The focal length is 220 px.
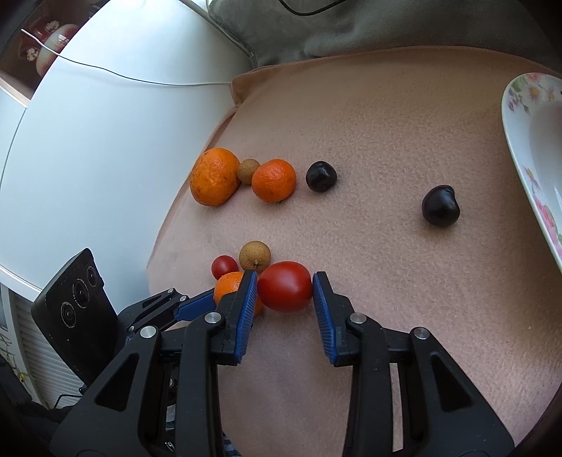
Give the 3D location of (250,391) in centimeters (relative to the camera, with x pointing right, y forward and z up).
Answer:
(-2.4, 12.8, -13.0)

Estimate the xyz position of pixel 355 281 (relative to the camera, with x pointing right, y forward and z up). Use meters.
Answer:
(0.045, 0.126, -0.036)

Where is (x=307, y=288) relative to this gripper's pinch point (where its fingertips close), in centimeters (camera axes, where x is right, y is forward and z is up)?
(1.3, -1.0, -0.1)

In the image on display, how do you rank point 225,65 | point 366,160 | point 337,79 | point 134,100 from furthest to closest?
1. point 225,65
2. point 134,100
3. point 337,79
4. point 366,160

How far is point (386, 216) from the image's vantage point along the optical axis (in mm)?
129

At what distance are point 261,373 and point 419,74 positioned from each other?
29.7cm

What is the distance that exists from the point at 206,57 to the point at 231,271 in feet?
1.235

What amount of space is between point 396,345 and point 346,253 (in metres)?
0.077

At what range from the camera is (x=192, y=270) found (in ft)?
0.797

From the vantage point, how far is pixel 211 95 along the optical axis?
337 mm

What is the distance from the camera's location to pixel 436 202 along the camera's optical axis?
97 mm

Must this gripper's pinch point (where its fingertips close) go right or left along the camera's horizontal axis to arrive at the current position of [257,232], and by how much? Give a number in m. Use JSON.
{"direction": "left", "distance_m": 0.024}

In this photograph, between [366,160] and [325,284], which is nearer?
[325,284]

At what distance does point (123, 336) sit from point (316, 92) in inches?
13.20

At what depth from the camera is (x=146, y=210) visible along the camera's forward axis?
338 mm

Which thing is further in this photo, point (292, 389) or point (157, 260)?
point (157, 260)

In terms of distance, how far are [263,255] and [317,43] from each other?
0.292 meters

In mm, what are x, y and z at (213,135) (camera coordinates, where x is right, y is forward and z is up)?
(-128, 365, 162)

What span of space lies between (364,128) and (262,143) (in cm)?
13.5

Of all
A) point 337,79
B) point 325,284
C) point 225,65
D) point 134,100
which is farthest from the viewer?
point 225,65

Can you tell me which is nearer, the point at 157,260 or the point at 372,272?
the point at 372,272

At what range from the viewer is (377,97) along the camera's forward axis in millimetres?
169

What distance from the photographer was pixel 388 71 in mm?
170

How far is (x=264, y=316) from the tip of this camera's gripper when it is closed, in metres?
0.045

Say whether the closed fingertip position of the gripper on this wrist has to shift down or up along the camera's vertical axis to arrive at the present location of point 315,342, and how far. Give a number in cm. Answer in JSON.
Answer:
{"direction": "down", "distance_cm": 3.9}

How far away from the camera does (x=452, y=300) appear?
0.272 feet

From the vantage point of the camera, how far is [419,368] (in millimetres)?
48
